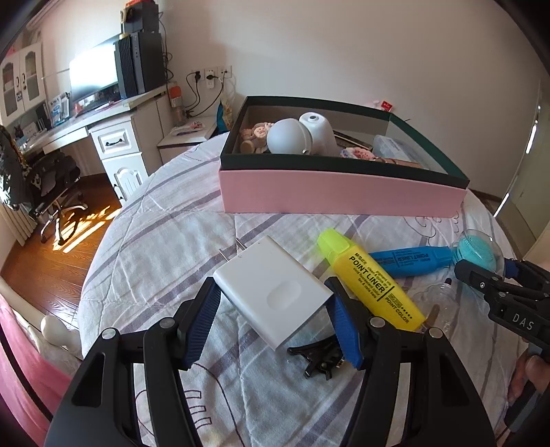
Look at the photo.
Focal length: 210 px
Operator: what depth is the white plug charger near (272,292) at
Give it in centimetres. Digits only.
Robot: 9.6
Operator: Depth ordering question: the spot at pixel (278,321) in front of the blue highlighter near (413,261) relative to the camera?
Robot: Yep.
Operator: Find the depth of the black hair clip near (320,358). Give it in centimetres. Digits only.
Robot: 10.0
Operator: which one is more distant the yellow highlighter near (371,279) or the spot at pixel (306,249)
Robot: spot at pixel (306,249)
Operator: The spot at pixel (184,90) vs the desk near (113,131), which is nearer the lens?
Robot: desk near (113,131)
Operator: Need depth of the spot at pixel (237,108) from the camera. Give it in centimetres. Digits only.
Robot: 121.4
